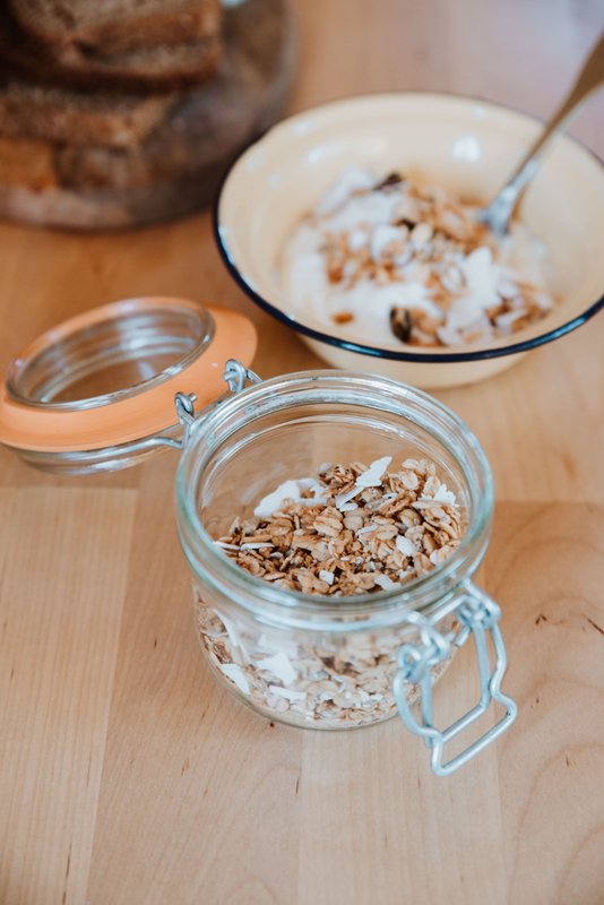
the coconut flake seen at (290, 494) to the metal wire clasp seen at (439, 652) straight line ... 9.7 centimetres.
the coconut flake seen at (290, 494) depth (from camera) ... 45.6 centimetres.
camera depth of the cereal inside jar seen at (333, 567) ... 42.2 centimetres.
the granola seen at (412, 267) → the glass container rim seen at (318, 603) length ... 19.8 centimetres.
